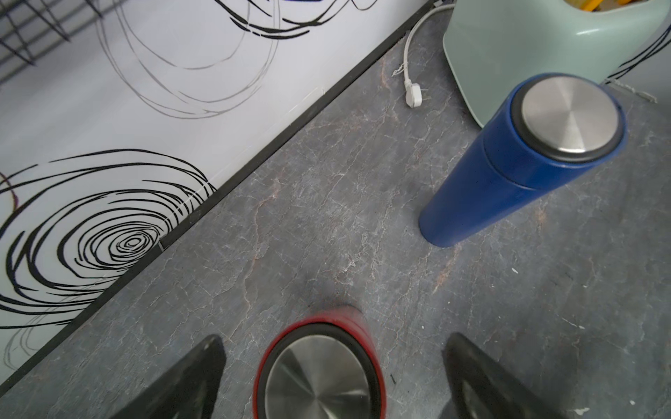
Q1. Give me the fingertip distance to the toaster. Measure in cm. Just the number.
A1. 35.7

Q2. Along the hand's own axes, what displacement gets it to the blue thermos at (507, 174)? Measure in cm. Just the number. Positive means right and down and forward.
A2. (11.6, -3.8, 8.8)

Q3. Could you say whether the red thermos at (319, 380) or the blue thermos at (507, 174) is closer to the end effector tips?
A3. red thermos

